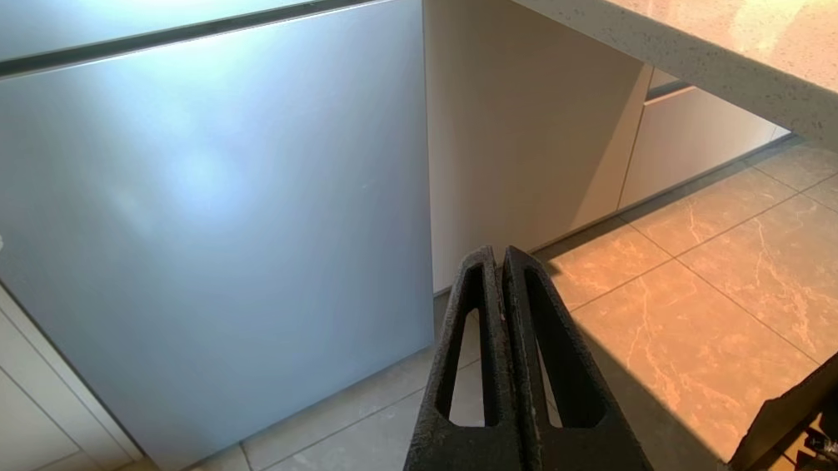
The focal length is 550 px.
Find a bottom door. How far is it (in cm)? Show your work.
Position in the image: (193, 220)
Edges: (11, 290), (428, 206)
Size in the image = √((428 - 11)² + (290 - 206)²) = 425 px
Real size ≈ 60.6 cm
Depth = focal length · real size / size in the image = 550 · 60.6 / 425 = 78.4 cm
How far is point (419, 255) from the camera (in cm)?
104.5
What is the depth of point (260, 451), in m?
1.094
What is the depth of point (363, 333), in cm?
108.8
